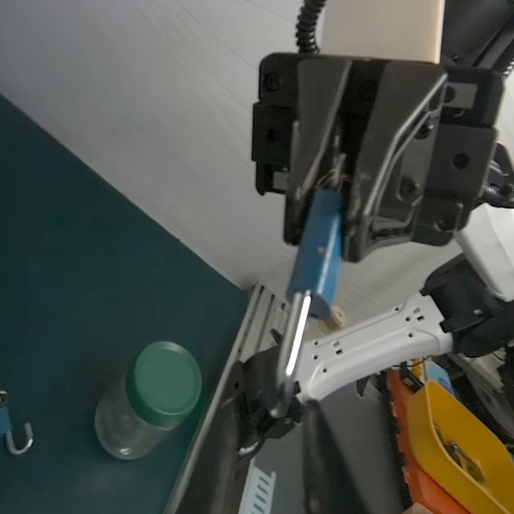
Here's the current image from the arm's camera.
Should the camera pan left to bring the green-lidded jar to the centre of the shot?
A. no B. yes
Answer:
B
Should a person facing the camera turn right to look at the green-lidded jar?
A. yes B. no
Answer:
A
